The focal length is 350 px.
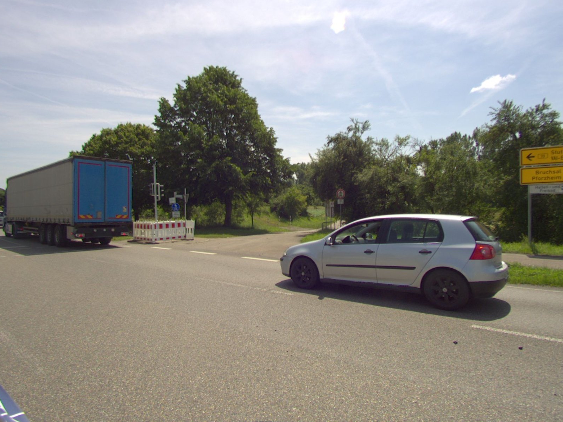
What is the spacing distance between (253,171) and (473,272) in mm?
26582

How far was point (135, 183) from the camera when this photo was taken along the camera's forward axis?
15345 millimetres

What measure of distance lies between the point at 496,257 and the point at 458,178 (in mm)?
12735

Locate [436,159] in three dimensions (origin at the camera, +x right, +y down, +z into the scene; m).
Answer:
(8.63, -2.81, 20.03)

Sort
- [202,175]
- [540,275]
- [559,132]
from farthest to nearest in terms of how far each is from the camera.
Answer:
[202,175] → [559,132] → [540,275]

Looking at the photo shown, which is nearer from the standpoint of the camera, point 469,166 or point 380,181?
point 469,166

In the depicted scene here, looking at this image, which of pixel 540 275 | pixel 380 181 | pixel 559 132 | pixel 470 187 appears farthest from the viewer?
pixel 380 181

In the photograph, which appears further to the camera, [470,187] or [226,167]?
[226,167]

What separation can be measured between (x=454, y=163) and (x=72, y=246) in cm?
1786

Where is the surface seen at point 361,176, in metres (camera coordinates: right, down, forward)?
(4.97, -2.13, 22.21)

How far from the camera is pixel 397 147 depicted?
22029 mm

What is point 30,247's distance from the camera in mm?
16752

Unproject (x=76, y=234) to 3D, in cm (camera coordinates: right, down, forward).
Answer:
(-866, 98, 1444)

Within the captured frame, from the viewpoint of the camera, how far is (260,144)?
29.3 m

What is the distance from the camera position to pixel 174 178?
96.7 ft

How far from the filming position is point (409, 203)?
21554 mm

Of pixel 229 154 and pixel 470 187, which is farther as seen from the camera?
pixel 229 154

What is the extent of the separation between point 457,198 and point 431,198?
4.00m

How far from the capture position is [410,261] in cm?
575

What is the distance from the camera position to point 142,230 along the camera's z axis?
61.5 feet

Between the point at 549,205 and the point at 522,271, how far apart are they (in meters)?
13.7

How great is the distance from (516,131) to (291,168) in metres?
17.4

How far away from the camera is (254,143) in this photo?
2917cm
